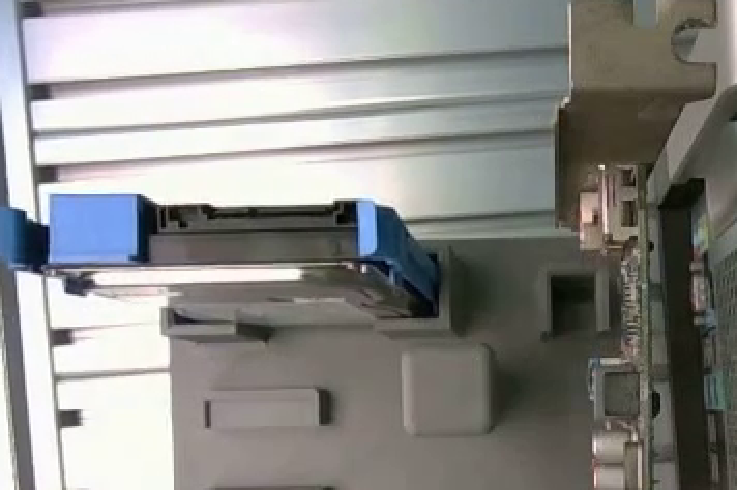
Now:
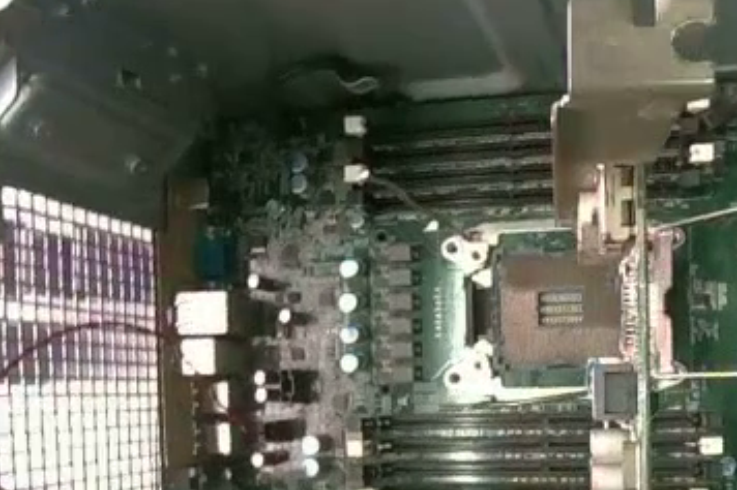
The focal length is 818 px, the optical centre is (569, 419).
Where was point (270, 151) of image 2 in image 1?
out of view
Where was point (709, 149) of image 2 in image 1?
out of view
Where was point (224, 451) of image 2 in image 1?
out of view
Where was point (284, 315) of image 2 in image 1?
out of view
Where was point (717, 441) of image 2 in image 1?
out of view
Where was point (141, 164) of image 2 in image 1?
out of view
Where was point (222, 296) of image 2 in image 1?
out of view
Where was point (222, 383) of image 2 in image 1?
out of view
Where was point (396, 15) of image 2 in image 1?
out of view
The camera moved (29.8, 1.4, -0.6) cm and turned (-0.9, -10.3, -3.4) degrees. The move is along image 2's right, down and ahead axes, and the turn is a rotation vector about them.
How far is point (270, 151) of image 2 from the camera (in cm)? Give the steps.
Match in image 1: out of view, so can't triangulate
Estimated depth: about 36.4 cm
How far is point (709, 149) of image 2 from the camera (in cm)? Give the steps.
Match in image 1: out of view, so can't triangulate
Estimated depth: about 31.6 cm
